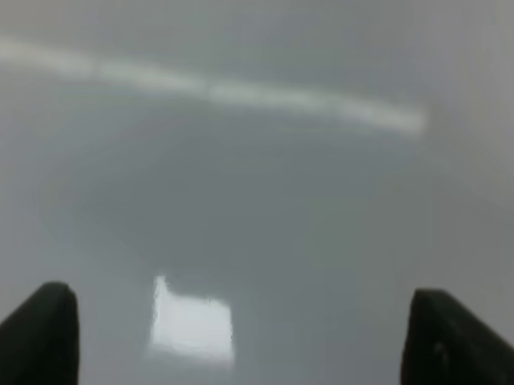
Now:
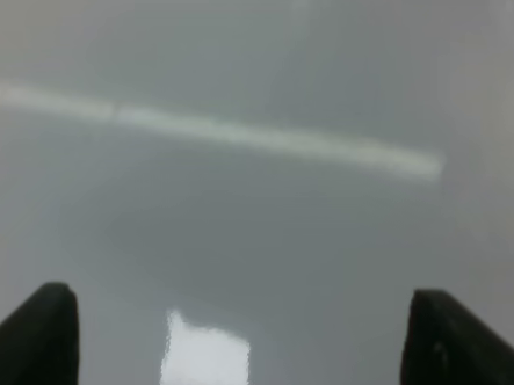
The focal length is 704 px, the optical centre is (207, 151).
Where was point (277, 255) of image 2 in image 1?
[263, 220]
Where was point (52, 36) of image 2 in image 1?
out of view
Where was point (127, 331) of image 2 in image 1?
[109, 303]
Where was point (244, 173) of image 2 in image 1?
[226, 136]
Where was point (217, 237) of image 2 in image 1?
[200, 203]
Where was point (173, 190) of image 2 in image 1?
[152, 157]
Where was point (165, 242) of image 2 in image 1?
[145, 211]
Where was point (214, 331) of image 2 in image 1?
[200, 300]
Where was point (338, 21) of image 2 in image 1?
out of view
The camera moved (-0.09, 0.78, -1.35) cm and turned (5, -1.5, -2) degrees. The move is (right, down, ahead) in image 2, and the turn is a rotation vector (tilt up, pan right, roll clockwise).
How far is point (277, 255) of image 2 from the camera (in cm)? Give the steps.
In image 1: (263, 220)
Lens distortion: small
Corrected for the turn = (263, 220) rotated by (-5, 1.5, 2) degrees = (279, 285)
Parallax in y = 285 - 255 = 30 px
Pixels from centre = 285 - 151 = 134 px
Depth = (focal length × move down - pixels from centre × move ahead) / parallax = (704 × 0.78 - 134 × (-1.35)) / 30 = (549.12 - (-180.9)) / 30 = 730.02 / 30 = 24.3 cm
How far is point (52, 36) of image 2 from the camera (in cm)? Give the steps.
In image 1: out of view, so can't triangulate
Estimated depth ≈ 24.7 cm
